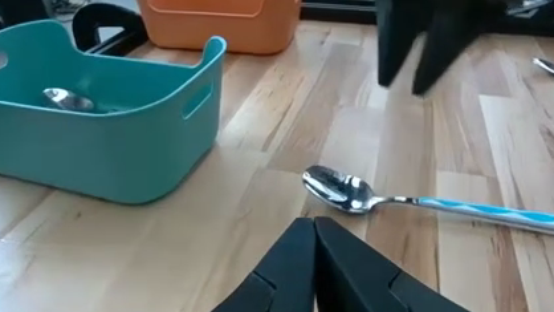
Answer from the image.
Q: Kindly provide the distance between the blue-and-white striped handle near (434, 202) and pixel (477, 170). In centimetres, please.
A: It comes to 6.6 cm.
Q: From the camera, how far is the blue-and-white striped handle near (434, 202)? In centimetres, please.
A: Its depth is about 28.3 cm.
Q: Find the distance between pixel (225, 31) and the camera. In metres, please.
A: I'd say 0.507 m.
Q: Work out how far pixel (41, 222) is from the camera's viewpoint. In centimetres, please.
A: Somewhere near 28.2 cm.
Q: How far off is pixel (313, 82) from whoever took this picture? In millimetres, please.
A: Maybe 459 mm.
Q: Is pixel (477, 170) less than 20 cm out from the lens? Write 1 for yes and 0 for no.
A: 0
